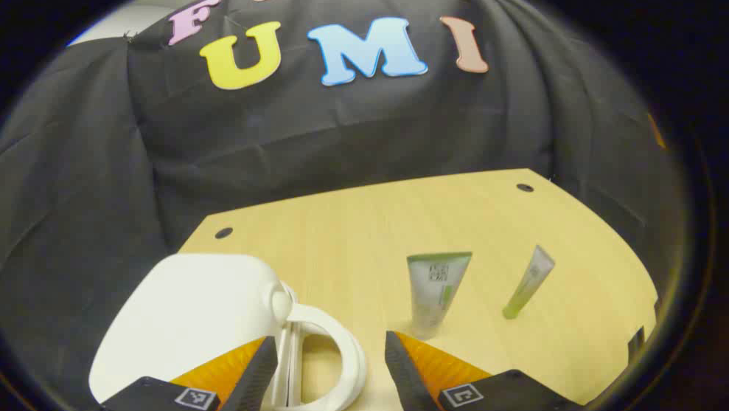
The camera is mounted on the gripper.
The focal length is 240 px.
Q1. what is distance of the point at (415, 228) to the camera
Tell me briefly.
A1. Estimated at 21.3 in.

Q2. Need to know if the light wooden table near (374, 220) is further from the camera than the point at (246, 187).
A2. no

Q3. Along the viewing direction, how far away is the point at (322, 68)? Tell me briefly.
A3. Maybe 30.8 in.

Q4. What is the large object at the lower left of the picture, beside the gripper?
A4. A white object with a rounded handle

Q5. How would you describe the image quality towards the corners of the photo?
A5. The corners are dark and cut off by the rounded edge of a wide-angle view.

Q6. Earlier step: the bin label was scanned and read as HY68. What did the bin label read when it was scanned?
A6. The bin label read HY68.

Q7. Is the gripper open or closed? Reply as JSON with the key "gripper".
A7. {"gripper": "open"}

